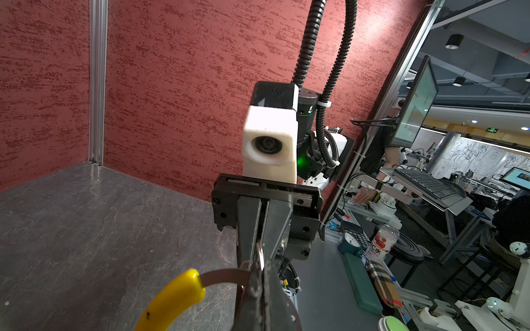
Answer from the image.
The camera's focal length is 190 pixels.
**Question:** If only the right half of the picture were kept, would the bottle at x=387, y=236 be cropped out?
**Answer:** no

**Question:** Sliding a ruler held flat across the picture from its top edge downward, which of the monitor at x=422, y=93 or the bottle at x=387, y=236 does the ruler reach first?
**Answer:** the monitor

**Question:** Turning the image 90 degrees clockwise, in which half would the monitor land, bottom or top?
**Answer:** bottom

